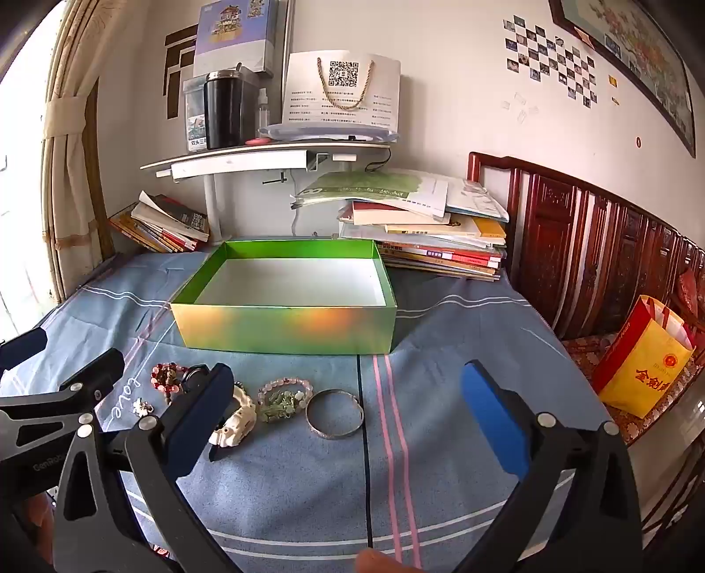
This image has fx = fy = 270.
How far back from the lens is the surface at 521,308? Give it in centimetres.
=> It's about 41.8 cm away.
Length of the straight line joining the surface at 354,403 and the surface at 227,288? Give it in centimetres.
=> I'd say 29.4 cm.
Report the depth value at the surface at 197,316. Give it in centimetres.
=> Its depth is about 28.8 cm.
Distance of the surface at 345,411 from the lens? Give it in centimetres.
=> Approximately 25.7 cm.
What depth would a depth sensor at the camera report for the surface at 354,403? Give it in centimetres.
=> I'd estimate 26.5 cm.
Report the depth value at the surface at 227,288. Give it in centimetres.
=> About 42.9 cm.
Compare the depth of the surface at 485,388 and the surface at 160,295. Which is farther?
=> The surface at 160,295 is the farther one.
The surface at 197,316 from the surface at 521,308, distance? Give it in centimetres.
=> The distance is about 51.0 cm.
